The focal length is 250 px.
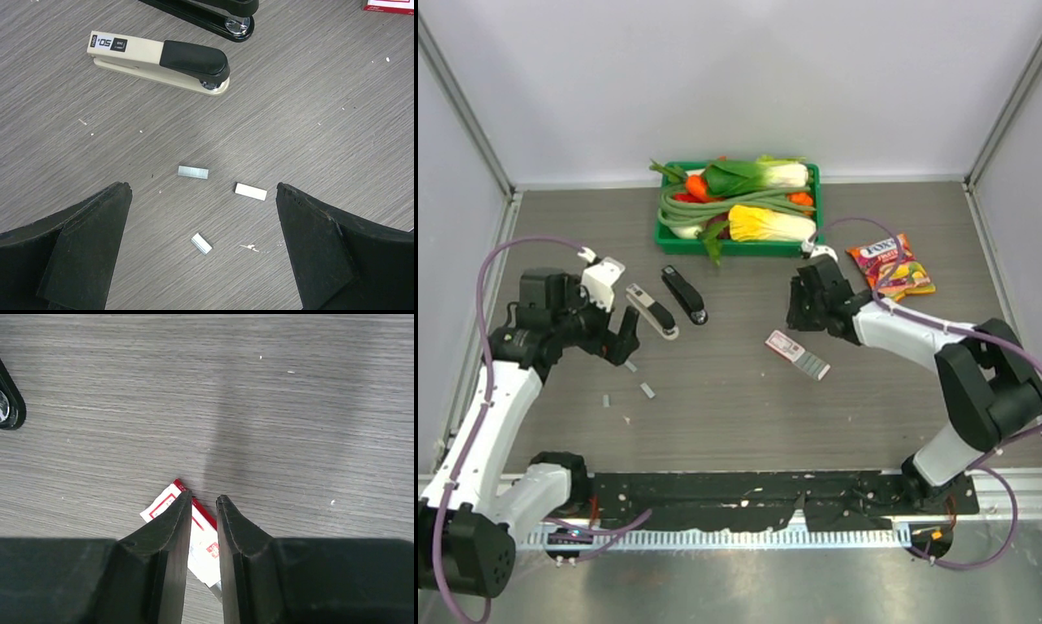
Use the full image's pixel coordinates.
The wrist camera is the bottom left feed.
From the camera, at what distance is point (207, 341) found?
17.0 centimetres

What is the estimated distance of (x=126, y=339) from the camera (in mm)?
183

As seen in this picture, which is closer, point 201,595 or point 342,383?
point 342,383

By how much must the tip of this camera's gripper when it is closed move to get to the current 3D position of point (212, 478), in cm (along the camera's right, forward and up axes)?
(0.6, 3.8, 1.1)

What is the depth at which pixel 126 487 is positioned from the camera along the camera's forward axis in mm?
206

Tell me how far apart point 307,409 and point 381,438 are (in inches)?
1.93

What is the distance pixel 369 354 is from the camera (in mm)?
150

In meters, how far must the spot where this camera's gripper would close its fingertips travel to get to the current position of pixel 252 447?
0.055

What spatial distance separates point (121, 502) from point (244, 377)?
13.7 cm

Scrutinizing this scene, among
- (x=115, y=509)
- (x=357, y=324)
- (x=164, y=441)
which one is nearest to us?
(x=357, y=324)

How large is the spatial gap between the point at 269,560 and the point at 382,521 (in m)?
0.167

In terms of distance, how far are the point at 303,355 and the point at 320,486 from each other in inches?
3.37

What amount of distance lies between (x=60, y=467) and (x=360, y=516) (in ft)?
0.778

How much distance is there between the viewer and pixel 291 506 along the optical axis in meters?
0.178

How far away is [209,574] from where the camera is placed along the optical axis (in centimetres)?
19.6

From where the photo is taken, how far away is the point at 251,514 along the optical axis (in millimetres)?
186

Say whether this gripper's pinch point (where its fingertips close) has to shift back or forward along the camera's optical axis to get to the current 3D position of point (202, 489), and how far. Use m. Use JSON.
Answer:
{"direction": "forward", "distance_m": 0.042}

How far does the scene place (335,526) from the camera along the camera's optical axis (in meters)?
0.174

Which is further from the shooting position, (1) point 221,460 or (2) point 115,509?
(2) point 115,509

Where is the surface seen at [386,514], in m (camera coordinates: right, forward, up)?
(0.118, 0.165, -0.031)

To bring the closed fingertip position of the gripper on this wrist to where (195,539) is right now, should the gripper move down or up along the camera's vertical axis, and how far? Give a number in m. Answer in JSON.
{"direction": "down", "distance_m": 0.035}

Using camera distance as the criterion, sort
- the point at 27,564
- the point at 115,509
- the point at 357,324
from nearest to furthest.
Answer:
the point at 27,564, the point at 357,324, the point at 115,509

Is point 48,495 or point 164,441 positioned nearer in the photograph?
point 164,441

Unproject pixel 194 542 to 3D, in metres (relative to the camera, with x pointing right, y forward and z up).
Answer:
(-0.010, 0.189, -0.055)

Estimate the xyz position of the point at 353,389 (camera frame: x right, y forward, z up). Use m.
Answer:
(0.091, 0.156, 0.049)

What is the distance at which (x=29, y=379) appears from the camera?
20.8 centimetres

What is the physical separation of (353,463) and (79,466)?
0.688ft
